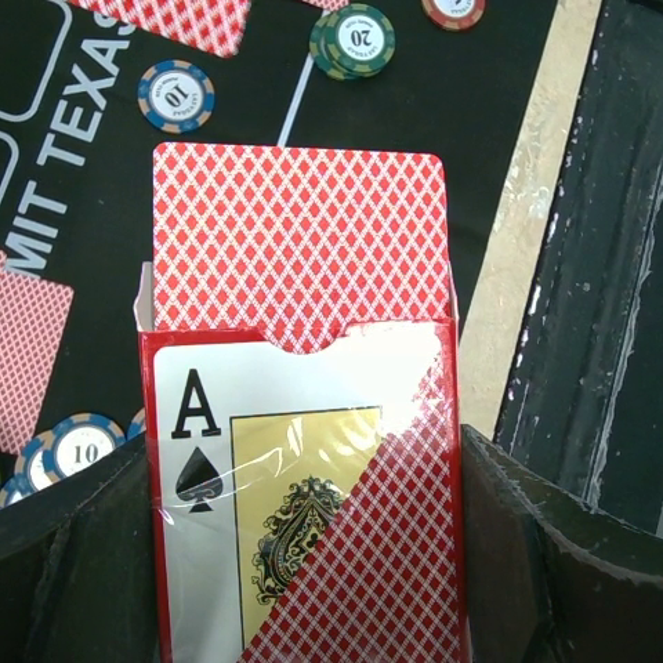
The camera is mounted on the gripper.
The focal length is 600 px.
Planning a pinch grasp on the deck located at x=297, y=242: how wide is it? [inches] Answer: Approximately 1.7 in.
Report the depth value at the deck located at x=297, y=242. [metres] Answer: The camera is 0.123 m from the deck located at x=297, y=242.
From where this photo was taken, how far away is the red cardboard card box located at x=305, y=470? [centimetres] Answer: Depth: 11.7 cm.
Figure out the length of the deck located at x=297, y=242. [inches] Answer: It's about 2.4 in long.
